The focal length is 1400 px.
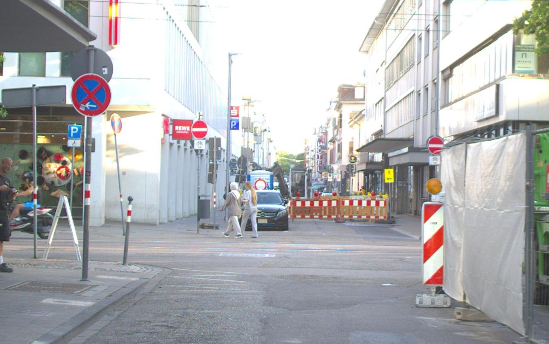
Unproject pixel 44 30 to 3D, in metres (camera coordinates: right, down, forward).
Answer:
(-3.26, -1.99, 19.97)

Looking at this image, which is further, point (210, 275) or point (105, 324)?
point (210, 275)

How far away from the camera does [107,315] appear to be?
15559mm

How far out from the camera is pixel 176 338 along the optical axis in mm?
13735

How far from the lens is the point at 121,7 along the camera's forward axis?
4361cm

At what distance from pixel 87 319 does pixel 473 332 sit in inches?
161

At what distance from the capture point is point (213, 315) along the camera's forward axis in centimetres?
1607

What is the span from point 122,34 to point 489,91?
1416 cm

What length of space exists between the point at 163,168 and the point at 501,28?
41.3 feet

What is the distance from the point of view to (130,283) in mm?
20067

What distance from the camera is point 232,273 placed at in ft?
77.1

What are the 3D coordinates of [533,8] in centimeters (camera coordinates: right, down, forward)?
(823, -515, 4452)

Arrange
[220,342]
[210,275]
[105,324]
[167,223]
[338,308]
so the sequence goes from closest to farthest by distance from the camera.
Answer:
[220,342]
[105,324]
[338,308]
[210,275]
[167,223]

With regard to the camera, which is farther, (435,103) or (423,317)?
(435,103)

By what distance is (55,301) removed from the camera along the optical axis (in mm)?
16661

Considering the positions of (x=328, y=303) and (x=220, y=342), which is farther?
(x=328, y=303)

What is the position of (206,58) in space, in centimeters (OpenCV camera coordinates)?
(-319, -524, 6575)

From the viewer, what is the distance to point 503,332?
568 inches

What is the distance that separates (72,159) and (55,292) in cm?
3081

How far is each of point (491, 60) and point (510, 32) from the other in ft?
15.5

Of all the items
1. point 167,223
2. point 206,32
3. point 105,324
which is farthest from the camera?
point 206,32

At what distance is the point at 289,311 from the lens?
16.6 metres

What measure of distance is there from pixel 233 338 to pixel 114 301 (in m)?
3.97
